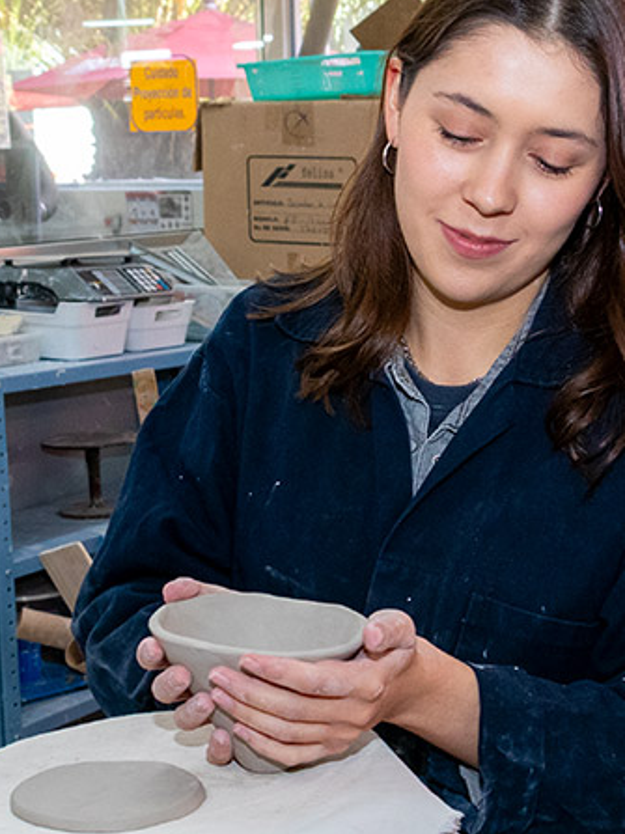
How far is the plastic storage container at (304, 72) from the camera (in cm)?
331.1
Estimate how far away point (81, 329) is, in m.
3.535
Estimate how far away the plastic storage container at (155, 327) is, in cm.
369.1
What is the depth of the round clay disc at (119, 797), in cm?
92.1
